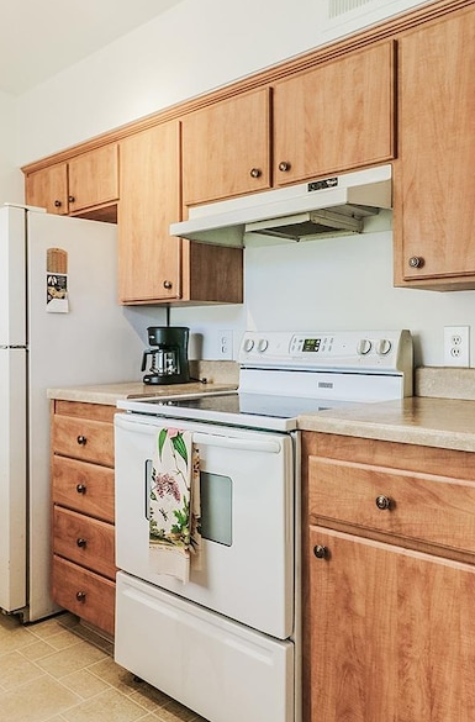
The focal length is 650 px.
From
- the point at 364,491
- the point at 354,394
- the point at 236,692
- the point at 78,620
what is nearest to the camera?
the point at 364,491

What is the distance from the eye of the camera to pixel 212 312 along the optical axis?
9.87 feet

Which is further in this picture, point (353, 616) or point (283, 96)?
point (283, 96)

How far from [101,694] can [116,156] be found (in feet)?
7.15

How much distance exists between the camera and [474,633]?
1379 mm

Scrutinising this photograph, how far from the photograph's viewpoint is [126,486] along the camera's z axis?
2.29 metres

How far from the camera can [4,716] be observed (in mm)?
2179

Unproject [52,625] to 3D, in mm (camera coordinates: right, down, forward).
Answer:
(-752, 1077, 2830)

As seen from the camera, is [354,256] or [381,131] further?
[354,256]

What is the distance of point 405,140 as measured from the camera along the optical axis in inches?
73.4

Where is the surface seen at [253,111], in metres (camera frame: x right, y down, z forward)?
(0.06, -0.91, 2.32)

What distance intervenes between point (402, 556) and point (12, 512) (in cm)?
182

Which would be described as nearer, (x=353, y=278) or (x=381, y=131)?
(x=381, y=131)

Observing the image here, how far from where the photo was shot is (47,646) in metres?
2.64

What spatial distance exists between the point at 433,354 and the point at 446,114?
30.3 inches

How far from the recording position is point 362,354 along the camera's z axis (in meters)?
2.22

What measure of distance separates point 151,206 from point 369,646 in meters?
1.95

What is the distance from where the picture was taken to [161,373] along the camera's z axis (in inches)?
114

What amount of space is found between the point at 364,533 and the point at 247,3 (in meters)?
1.92

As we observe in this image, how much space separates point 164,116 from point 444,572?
6.98ft

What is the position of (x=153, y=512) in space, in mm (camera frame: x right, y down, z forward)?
(-252, 461, 2065)

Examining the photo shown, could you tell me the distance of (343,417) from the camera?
1.65 metres

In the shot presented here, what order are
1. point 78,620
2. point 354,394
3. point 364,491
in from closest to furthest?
point 364,491, point 354,394, point 78,620
